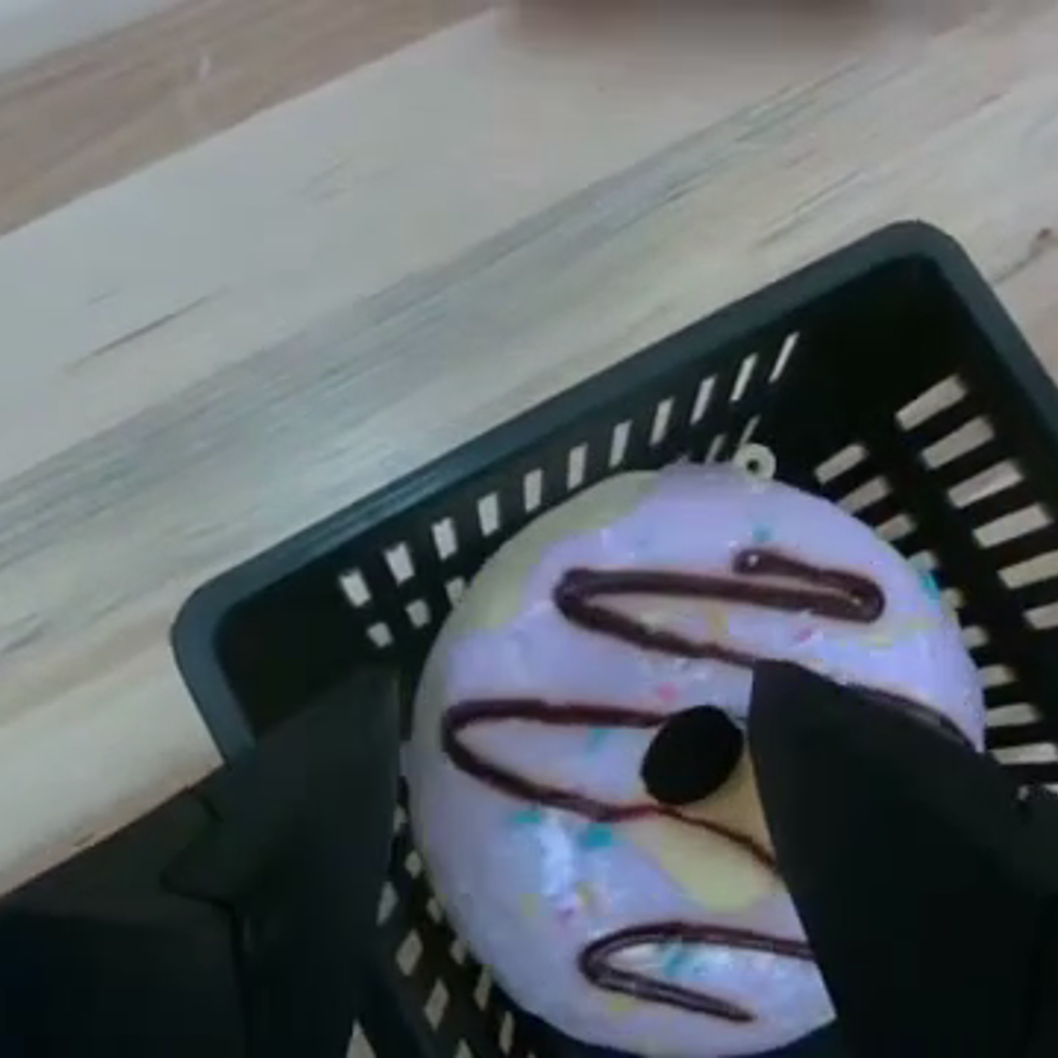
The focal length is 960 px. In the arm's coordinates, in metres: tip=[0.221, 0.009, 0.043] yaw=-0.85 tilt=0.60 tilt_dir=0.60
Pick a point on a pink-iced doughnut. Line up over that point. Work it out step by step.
Pink-iced doughnut: pixel (686, 747)
Going straight down, the gripper lands at: (573, 710)
Error right in the image ≈ 0.015 m
Error up in the image ≈ -0.004 m
Image right, in the arm's axes = (cos(yaw), sin(yaw)) = (cos(-0.85), sin(-0.85)) = (0.660, -0.751)
Image up, in the arm's axes = (-sin(yaw), cos(yaw)) = (0.751, 0.660)
Move = error right × image right + error up × image up = 0.015 × (0.660, -0.751) + (-0.004) × (0.751, 0.660) = (0.007, -0.014) m
Target = tip + move = (0.221, 0.009) + (0.007, -0.014) = (0.228, -0.005) m
Length of the move = √(0.007² + (-0.014)²) = 0.016 m
Lined up before the move (within 0.02 m)? 0.016 < 0.02, so yes
